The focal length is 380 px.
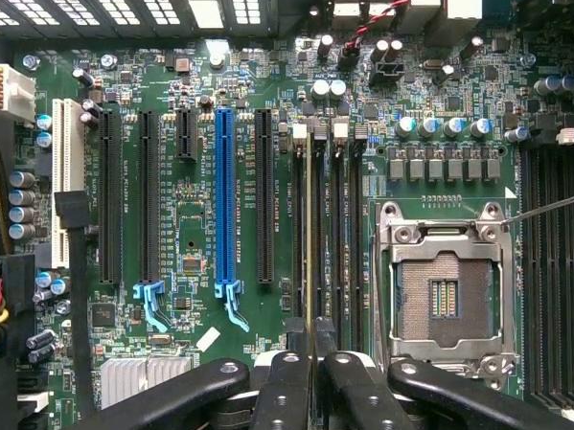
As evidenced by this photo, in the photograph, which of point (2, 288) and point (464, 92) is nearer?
point (2, 288)

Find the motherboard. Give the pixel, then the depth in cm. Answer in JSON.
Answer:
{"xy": [186, 201], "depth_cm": 20.6}

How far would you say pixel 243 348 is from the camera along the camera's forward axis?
205 mm

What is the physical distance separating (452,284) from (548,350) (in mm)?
64

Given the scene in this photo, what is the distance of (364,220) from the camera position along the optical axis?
8.14 inches

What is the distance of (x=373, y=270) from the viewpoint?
20.6cm

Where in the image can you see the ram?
(309, 230)

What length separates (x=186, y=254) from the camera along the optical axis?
0.673 ft

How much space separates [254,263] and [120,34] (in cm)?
14.5

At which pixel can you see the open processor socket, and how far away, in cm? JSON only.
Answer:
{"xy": [445, 291], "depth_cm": 20.4}

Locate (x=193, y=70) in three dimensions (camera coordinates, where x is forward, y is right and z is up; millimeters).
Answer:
(207, -52, 80)

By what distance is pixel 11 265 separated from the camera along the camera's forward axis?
0.609ft

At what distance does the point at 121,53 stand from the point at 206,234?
111mm

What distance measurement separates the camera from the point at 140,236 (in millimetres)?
202

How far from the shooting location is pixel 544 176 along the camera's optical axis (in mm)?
207

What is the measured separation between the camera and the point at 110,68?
0.676 feet

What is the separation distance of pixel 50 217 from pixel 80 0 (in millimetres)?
111

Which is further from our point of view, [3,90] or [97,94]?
[97,94]

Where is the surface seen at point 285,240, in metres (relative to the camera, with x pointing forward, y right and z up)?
(0.206, -0.001, -0.014)
